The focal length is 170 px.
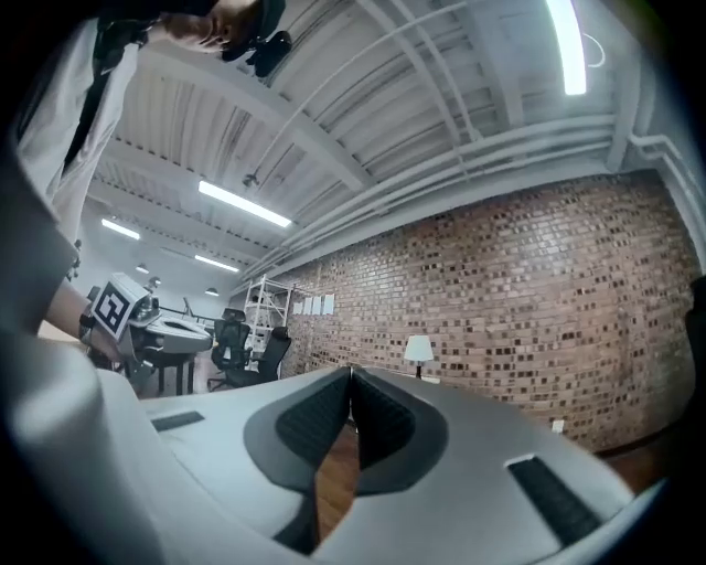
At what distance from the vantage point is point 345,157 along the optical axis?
1.453m

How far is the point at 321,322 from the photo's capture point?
7.573 ft

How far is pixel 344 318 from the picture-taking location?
6.675 feet

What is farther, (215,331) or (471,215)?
(215,331)

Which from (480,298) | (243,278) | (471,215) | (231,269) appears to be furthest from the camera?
(243,278)

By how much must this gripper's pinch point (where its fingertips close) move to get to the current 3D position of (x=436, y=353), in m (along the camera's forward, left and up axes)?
(1.129, -0.706, -0.541)

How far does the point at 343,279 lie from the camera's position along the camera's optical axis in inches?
88.40

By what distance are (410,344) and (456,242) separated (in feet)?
3.312

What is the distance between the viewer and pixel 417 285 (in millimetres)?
1521

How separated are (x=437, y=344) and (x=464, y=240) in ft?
3.140

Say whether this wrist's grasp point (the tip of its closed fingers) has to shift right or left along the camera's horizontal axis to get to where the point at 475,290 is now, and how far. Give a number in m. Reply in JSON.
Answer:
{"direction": "right", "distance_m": 1.000}

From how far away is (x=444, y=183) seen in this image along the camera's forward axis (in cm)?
132.3

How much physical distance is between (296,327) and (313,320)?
51.5 centimetres

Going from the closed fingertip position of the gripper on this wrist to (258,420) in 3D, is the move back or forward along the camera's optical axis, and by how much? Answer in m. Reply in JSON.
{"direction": "back", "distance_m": 0.047}

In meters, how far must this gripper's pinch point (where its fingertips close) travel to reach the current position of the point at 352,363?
1.868

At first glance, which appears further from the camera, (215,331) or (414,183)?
(215,331)

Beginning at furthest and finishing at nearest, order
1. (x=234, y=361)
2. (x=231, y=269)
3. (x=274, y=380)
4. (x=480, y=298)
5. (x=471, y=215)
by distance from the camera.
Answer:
(x=231, y=269)
(x=234, y=361)
(x=274, y=380)
(x=471, y=215)
(x=480, y=298)

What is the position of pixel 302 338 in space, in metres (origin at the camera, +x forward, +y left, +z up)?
(2.512, 0.789, -0.889)

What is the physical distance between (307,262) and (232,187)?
177.7cm

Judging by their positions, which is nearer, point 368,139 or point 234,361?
point 368,139

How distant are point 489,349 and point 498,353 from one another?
2.90 inches

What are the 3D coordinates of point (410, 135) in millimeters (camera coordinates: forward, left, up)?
(1242, -565, 1423)

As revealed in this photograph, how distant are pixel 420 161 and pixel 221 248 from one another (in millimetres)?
4973

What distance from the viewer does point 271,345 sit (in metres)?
1.969

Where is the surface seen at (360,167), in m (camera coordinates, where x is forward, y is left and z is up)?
(1.621, -0.086, 1.277)

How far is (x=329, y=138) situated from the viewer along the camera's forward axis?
1.299 m

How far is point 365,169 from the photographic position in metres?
1.708
